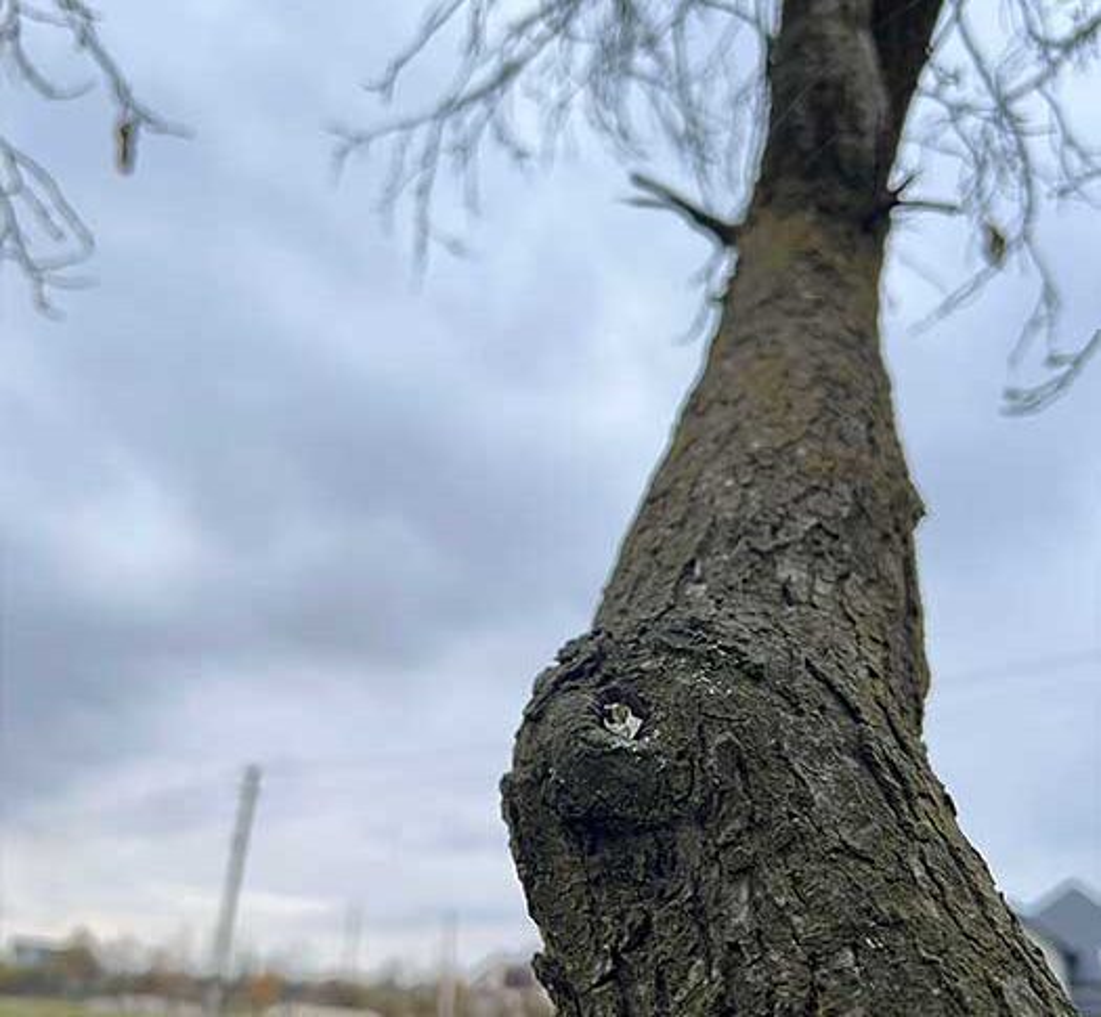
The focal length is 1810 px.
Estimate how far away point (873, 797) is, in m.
0.918
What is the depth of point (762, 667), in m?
0.972
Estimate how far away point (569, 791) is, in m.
0.933
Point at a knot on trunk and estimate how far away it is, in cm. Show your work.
Location: (605, 741)
Edges: (563, 651), (642, 825)
Apparent span = √((642 - 563)² + (825 - 651)²) = 191 px
Actual span ≈ 10.0 cm
Depth = focal length · actual span / apparent span = 1810 · 10.0 / 191 = 94.8 cm
